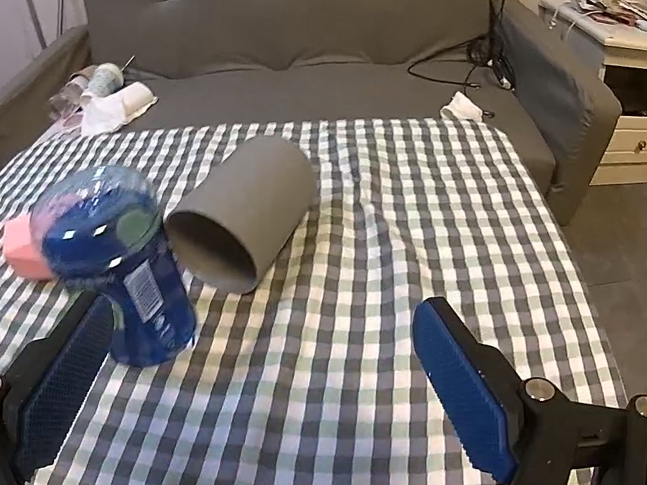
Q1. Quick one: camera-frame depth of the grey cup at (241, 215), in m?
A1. 0.250 m

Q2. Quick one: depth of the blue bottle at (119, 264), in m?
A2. 0.194 m

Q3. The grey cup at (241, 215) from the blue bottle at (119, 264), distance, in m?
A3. 0.081 m

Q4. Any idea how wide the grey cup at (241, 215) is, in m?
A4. 0.068 m

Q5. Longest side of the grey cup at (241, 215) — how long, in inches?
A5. 4.6 in

